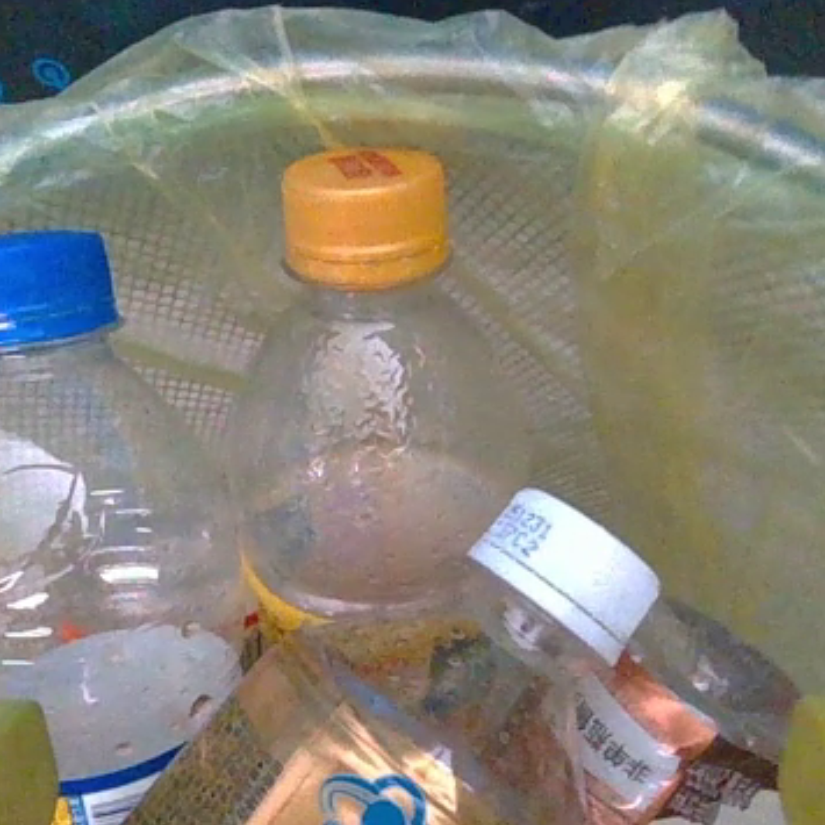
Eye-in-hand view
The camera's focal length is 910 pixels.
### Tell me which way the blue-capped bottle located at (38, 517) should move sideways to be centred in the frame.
right

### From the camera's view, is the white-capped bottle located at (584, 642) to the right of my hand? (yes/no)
yes

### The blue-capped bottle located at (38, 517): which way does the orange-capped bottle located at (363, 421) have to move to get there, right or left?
left

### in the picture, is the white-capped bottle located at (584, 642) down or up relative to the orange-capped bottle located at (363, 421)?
down

